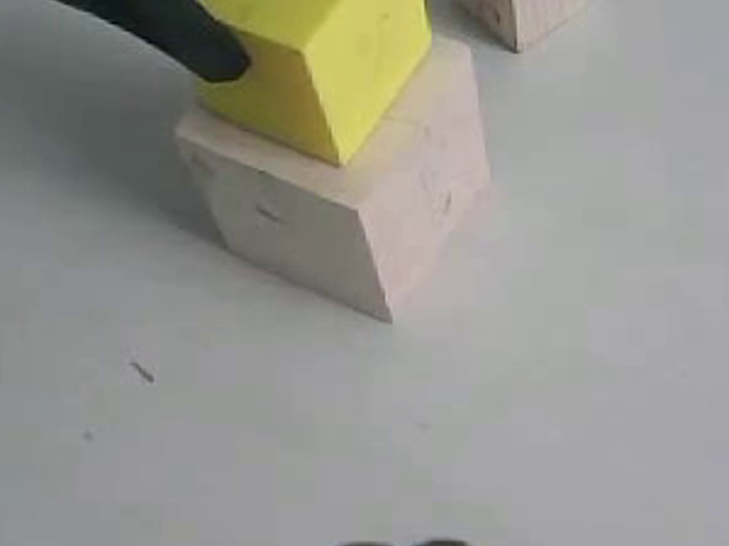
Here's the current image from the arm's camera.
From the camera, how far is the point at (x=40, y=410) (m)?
0.473 m
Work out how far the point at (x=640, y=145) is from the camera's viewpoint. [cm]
48.9 cm
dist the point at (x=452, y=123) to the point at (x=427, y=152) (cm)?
1.7 cm
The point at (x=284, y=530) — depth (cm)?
42.6 cm
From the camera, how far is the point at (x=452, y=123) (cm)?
43.6 cm
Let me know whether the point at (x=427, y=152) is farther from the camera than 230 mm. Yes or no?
yes
